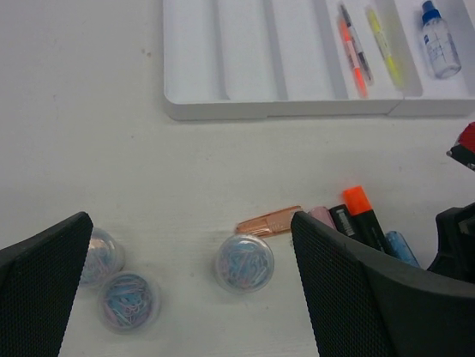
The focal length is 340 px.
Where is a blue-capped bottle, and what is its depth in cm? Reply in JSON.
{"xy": [439, 45], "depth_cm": 47.8}
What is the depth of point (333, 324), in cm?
10.7
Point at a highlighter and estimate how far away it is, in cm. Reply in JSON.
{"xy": [357, 203], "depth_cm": 40.2}
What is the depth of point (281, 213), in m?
0.398
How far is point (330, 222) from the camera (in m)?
0.398
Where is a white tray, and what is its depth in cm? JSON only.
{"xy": [255, 49], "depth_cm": 48.4}
